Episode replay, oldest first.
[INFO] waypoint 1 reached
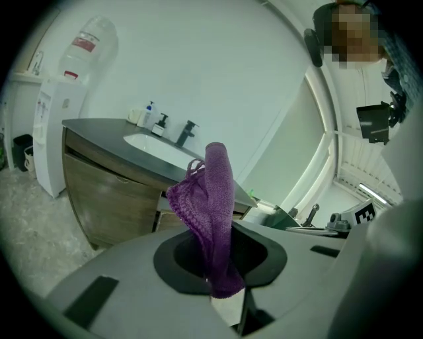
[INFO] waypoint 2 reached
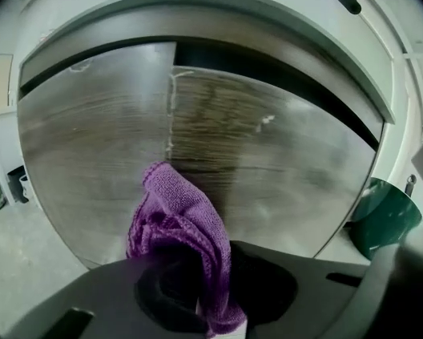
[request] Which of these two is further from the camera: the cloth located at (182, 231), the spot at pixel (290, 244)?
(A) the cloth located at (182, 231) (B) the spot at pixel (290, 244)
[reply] B
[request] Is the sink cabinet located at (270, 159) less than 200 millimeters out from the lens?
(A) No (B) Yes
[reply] B
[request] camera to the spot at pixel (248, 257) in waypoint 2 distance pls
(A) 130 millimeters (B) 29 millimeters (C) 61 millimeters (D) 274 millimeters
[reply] C
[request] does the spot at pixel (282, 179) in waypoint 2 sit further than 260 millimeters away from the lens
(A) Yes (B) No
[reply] B
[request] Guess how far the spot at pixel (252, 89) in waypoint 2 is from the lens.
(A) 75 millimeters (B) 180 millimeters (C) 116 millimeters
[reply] A
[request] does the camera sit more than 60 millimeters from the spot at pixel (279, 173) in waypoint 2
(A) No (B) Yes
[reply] B
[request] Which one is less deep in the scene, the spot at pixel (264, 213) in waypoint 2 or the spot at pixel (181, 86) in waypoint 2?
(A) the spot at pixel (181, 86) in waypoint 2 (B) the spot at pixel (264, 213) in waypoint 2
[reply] A
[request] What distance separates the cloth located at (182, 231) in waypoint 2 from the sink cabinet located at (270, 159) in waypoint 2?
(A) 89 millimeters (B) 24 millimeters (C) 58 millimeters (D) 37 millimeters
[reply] A
